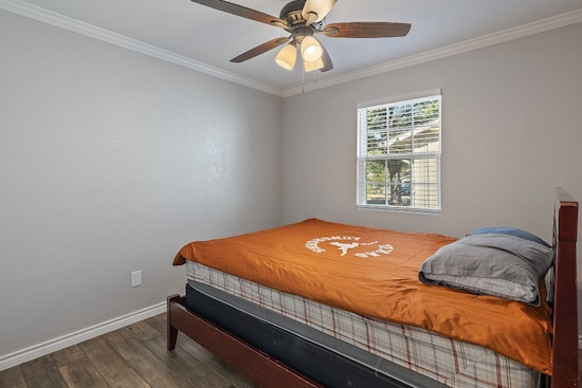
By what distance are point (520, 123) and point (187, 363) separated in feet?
9.98

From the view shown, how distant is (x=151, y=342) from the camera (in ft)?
7.66

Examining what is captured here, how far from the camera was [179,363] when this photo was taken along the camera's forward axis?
2032mm

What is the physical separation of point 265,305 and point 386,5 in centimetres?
211

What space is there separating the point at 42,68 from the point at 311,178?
8.75 feet

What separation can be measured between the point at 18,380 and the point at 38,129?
5.39ft

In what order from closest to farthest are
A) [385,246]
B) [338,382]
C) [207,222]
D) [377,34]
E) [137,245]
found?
[338,382] < [377,34] < [385,246] < [137,245] < [207,222]

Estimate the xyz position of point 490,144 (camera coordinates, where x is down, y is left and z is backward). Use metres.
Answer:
(-0.42, -1.70, -2.40)

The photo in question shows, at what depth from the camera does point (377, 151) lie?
3174 mm

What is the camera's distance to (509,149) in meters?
2.31

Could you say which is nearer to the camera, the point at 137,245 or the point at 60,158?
the point at 60,158

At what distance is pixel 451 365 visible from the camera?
1028 millimetres

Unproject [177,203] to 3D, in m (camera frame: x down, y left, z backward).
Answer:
(0.09, 1.12, -2.99)

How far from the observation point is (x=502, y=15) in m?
2.04

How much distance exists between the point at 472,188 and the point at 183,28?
278 cm

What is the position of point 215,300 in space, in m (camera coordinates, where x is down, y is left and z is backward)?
(0.69, 0.49, -1.96)

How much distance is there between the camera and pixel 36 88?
2159 mm

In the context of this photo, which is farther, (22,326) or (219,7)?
(22,326)

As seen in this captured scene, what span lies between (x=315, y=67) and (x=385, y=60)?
123 centimetres

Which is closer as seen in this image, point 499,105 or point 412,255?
point 412,255

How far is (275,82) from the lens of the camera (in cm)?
368

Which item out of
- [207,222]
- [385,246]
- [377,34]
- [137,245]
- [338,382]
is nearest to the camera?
[338,382]

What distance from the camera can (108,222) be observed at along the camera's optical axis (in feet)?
8.33
